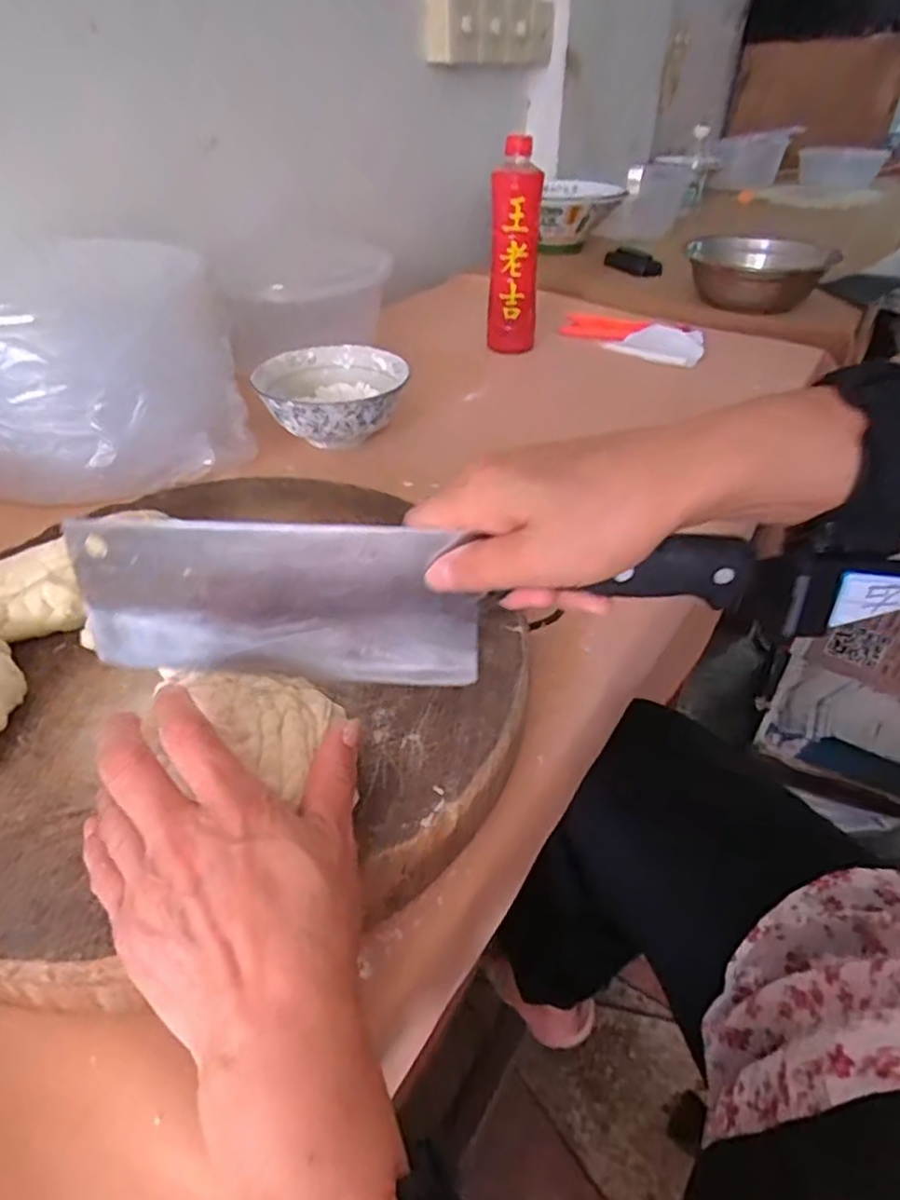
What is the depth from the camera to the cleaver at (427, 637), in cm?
29.7
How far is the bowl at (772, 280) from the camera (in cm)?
96.4
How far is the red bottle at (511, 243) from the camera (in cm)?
80.1
